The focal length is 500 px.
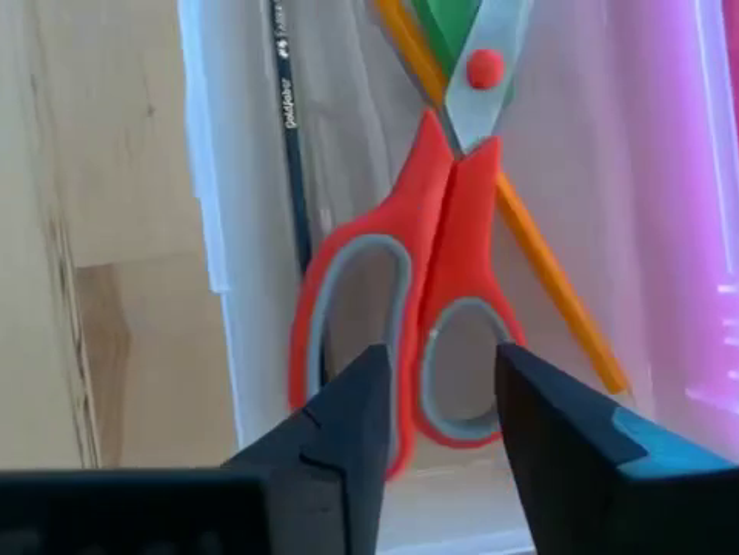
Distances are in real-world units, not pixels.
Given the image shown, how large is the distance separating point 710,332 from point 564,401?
0.118m

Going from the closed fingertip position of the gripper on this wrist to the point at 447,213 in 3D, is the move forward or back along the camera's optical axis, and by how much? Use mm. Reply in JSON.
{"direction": "forward", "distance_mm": 22}

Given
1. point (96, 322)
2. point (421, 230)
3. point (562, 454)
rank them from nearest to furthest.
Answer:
1. point (562, 454)
2. point (421, 230)
3. point (96, 322)

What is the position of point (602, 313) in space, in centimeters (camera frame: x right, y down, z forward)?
(7.6, 1.2, 15.8)

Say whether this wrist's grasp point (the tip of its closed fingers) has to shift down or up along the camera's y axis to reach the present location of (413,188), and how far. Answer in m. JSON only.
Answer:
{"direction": "up", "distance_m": 0.042}

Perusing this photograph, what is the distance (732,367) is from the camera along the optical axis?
0.158 metres

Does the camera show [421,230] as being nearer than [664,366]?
Yes

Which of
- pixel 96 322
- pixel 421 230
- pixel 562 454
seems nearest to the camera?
pixel 562 454

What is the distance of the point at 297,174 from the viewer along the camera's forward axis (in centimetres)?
15.8

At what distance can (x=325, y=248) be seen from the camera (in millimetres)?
133

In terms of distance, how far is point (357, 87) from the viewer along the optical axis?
0.158m

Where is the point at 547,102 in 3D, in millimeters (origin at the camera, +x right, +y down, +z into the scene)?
(57, -56, 158)

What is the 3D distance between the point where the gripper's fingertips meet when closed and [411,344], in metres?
0.022

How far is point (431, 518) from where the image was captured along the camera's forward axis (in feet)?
0.516

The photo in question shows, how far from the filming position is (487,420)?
5.71 inches

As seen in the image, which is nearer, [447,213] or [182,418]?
[447,213]

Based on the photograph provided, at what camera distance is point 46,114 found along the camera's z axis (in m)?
0.156

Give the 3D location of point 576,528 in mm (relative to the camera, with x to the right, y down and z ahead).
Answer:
(28, 34, 67)

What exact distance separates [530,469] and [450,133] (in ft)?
0.293

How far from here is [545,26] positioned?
158mm

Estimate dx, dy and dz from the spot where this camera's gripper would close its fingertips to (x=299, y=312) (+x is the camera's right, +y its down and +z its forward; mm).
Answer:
(-36, -10, 24)

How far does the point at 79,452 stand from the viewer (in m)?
0.156

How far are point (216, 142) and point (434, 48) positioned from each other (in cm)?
7.2

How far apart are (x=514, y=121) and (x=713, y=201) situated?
0.236 ft

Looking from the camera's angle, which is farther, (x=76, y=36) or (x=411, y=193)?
(x=76, y=36)

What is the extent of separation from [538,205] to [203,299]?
0.109 m
